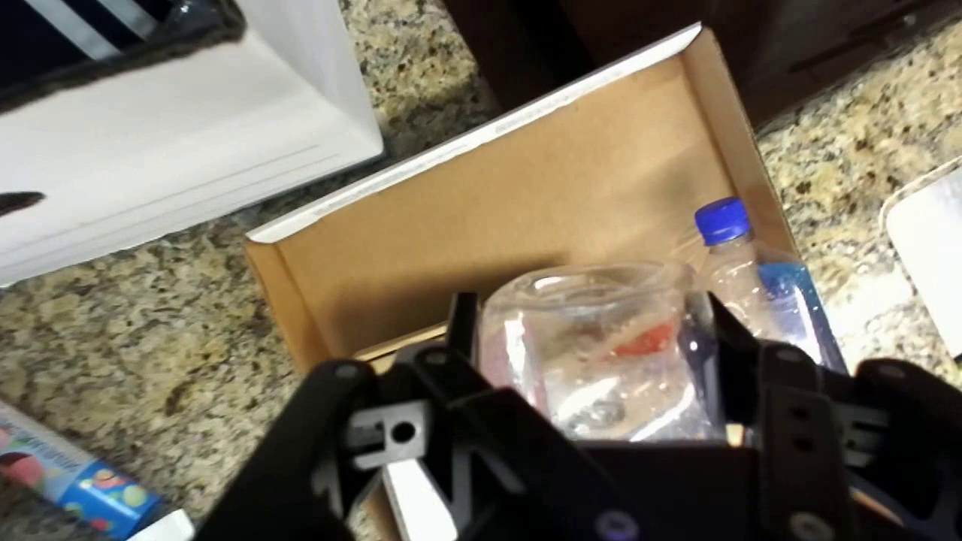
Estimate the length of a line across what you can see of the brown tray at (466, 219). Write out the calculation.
Actual span ~ 32.8 cm
Edge pixels: (280, 329), (751, 138)
Span in pixels = sqrt((751 - 280)**2 + (329 - 138)**2) = 508 px
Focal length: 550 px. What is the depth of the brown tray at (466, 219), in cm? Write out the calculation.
Depth = focal length * actual span / span in pixels = 550 * 32.8 / 508 = 35.5 cm
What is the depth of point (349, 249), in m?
0.389
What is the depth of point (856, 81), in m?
0.392
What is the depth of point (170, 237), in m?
0.390
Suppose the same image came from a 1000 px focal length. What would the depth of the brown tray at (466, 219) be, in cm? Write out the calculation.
Depth = focal length * actual span / span in pixels = 1000 * 32.8 / 508 = 64.6 cm
